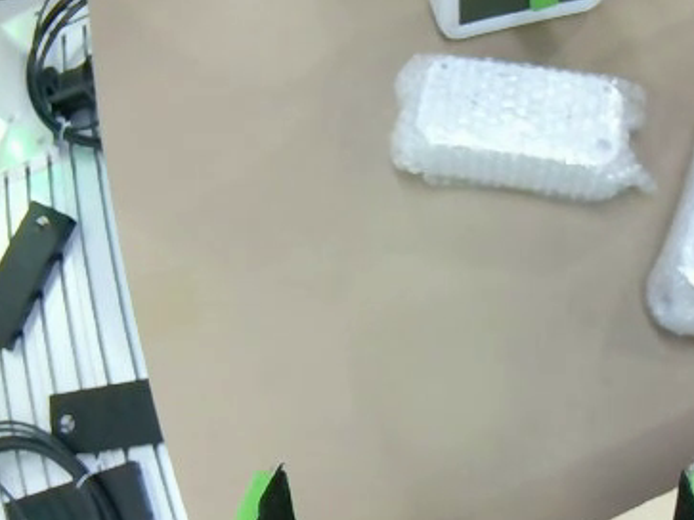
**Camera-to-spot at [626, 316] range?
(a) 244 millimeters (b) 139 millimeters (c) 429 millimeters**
c

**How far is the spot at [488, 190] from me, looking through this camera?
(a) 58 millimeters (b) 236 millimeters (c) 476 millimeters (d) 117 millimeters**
c

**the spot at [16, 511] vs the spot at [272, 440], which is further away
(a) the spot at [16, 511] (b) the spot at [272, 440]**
a

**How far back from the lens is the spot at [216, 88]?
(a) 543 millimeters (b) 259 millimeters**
a

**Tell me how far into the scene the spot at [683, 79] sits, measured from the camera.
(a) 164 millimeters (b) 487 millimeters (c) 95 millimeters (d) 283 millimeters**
b

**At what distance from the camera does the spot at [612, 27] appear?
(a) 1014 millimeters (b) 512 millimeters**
b

